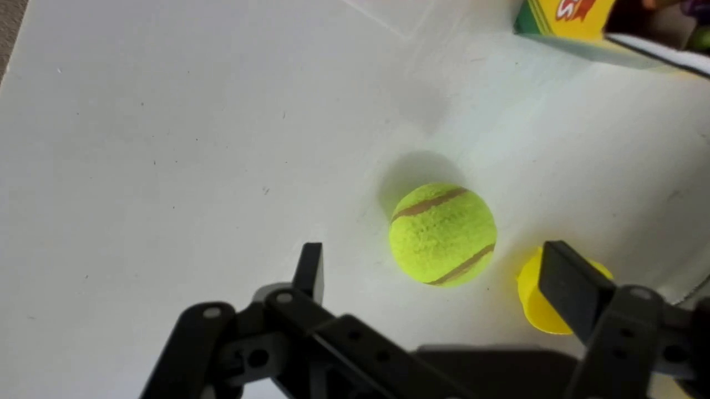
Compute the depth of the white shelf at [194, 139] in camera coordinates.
25.0 cm

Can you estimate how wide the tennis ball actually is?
6.2 cm

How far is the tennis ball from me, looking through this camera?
22.8 cm

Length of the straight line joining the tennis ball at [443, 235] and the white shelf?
16.0 cm

